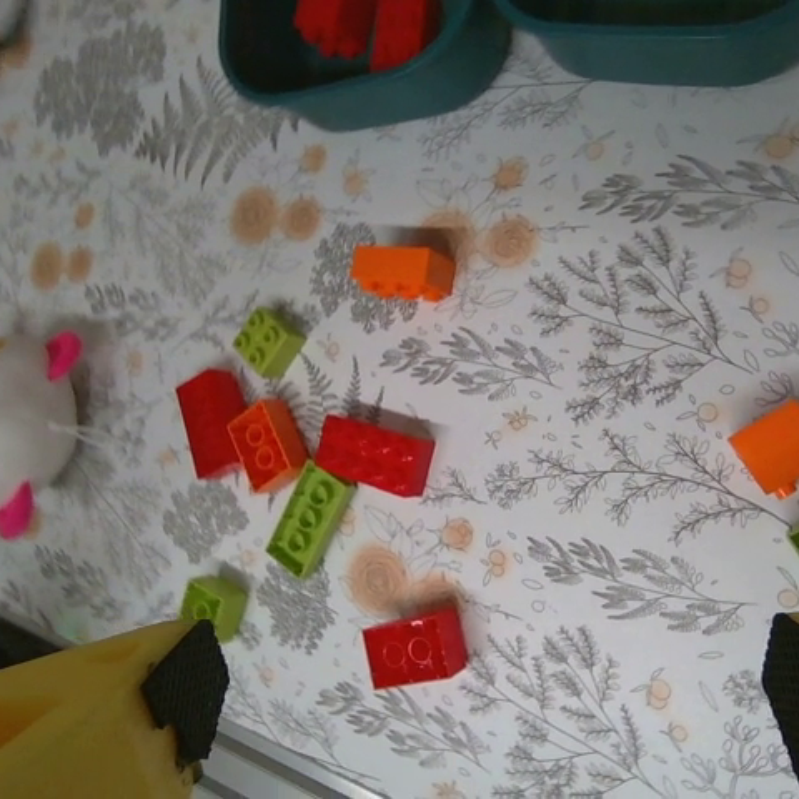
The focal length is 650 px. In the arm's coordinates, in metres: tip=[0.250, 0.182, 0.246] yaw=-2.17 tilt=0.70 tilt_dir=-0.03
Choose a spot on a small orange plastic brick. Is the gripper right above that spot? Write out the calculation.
Small orange plastic brick: pixel (779, 446)
Going straight down, the gripper lands at: (695, 531)
Offset right in the picture ≈ 0.039 m
Offset up in the picture ≈ 0.036 m
Picture right, in the arm's axes = (cos(yaw), sin(yaw)) = (cos(-2.17), sin(-2.17)) = (-0.564, -0.826)
Picture up, in the arm's axes = (-sin(yaw), cos(yaw)) = (0.826, -0.564)
Move = offset right * picture right + offset up * picture up = 0.039 * (-0.564, -0.826) + 0.036 * (0.826, -0.564) = (0.008, -0.053) m
Target = tip + move = (0.250, 0.182) + (0.008, -0.053) = (0.258, 0.129) m
Length of the move = sqrt(0.008^2 + (-0.053)^2) = 0.054 m
Lined up (within 0.02 m)? 0.054 >= 0.02, so no
